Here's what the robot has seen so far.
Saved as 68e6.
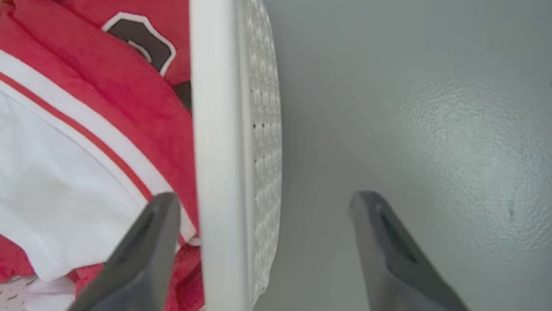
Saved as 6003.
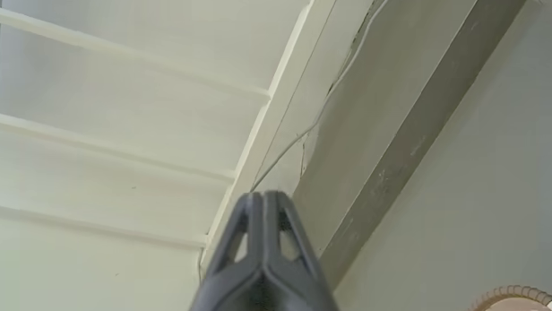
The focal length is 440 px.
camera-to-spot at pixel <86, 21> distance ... 37.1 inches.
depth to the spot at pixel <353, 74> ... 37.5 inches.
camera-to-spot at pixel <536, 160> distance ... 22.7 inches.
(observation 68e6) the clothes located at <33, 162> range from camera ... 7.7 inches.
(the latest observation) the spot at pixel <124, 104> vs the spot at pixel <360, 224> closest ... The spot at pixel <360, 224>.
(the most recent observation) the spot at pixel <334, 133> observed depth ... 37.9 inches.
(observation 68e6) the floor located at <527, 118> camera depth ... 8.6 inches.
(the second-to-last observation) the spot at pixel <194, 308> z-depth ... 8.1 inches.
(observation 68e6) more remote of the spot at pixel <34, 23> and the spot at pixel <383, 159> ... The spot at pixel <383, 159>.
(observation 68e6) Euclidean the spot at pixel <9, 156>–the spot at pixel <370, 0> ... 7.7 inches.
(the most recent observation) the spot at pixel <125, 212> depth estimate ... 39.0 inches.
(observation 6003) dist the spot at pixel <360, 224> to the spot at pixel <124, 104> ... 24.0 inches.
